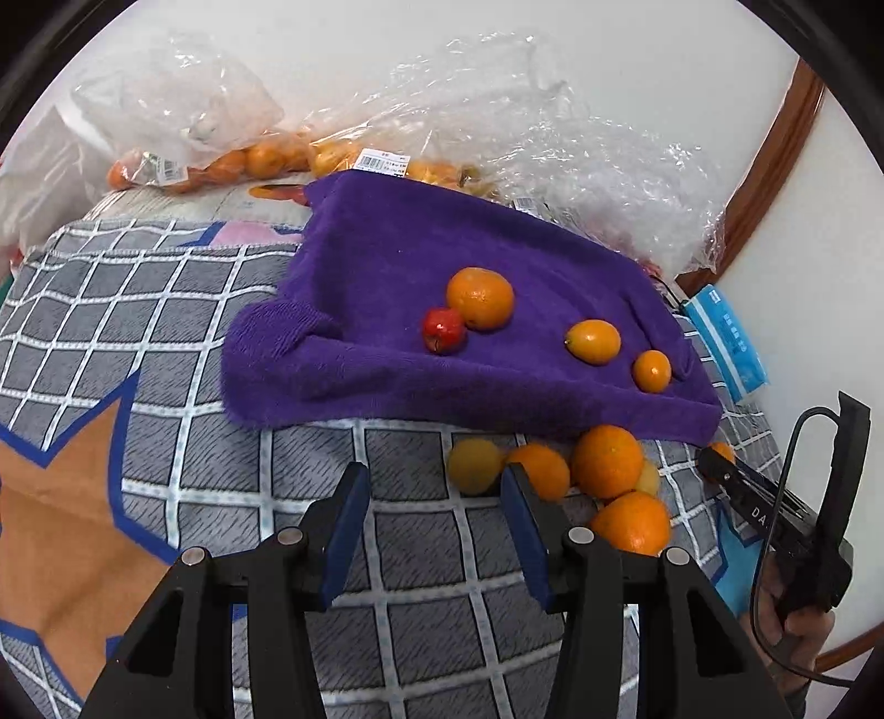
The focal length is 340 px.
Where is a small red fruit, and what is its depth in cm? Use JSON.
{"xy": [443, 326], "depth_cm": 17.3}
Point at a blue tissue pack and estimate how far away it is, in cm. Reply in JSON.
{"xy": [710, 313], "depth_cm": 33.0}
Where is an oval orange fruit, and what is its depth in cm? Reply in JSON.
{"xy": [606, 460], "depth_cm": 15.3}
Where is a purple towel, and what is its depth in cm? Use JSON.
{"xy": [336, 348], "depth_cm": 12.4}
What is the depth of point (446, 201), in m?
0.265
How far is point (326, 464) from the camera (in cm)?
13.2
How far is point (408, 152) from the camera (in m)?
0.285
